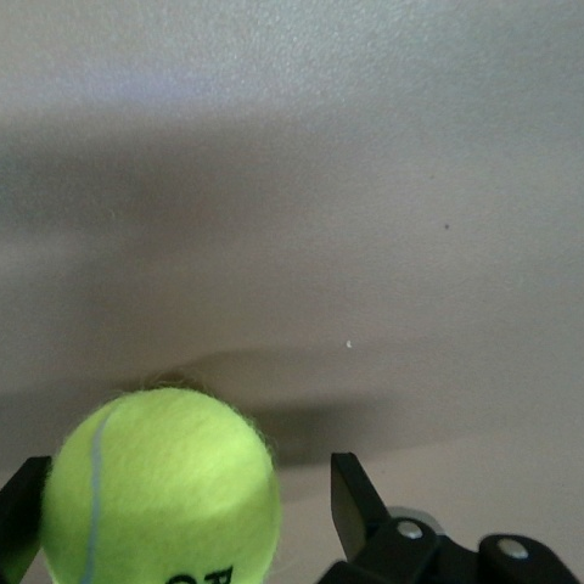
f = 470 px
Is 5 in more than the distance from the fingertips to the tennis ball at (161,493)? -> yes
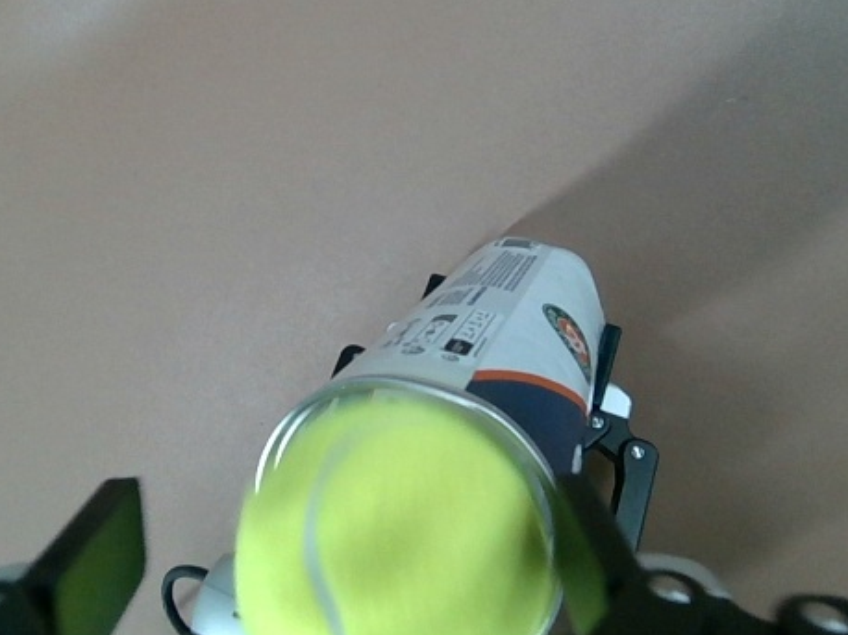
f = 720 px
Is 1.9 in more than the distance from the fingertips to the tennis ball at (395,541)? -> yes
